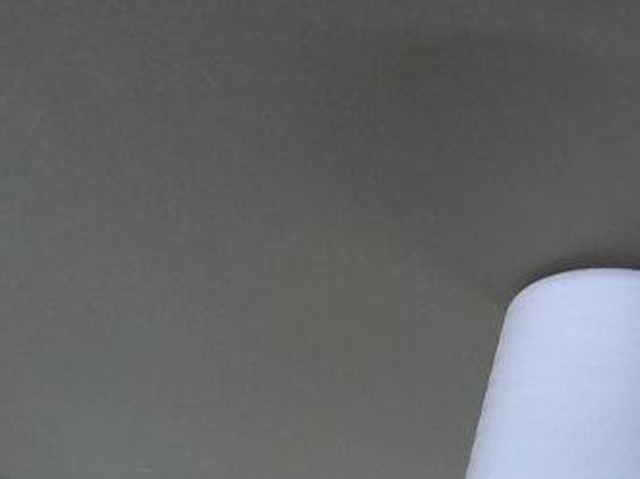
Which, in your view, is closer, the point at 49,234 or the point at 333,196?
the point at 333,196

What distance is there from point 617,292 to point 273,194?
86 millimetres

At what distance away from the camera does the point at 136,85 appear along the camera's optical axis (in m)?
0.19

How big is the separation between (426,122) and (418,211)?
37 millimetres

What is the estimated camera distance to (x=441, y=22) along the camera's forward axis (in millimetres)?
154

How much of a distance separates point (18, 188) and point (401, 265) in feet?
0.33

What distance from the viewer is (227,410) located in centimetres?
38.3

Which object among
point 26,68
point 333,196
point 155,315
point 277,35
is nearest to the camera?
point 277,35

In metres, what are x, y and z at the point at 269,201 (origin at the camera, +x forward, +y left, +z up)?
(0.220, 0.012, 0.009)

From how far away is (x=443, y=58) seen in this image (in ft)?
0.53

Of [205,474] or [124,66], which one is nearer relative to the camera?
[124,66]

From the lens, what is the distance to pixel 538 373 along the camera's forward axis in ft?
0.67

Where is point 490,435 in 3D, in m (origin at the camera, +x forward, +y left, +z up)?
(0.207, -0.040, -0.046)

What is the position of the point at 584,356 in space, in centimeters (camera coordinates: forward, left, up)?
(20.0, -6.0, -2.7)

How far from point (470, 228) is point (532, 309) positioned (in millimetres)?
27

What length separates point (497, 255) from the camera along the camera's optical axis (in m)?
0.22

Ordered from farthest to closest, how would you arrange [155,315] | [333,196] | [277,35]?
[155,315]
[333,196]
[277,35]

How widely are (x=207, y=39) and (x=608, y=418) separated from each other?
0.11 meters

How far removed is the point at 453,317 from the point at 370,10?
0.13 metres

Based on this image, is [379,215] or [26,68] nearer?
[26,68]

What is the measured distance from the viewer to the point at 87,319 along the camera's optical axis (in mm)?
314

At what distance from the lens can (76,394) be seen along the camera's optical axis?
399 millimetres

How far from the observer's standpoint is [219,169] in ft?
0.69
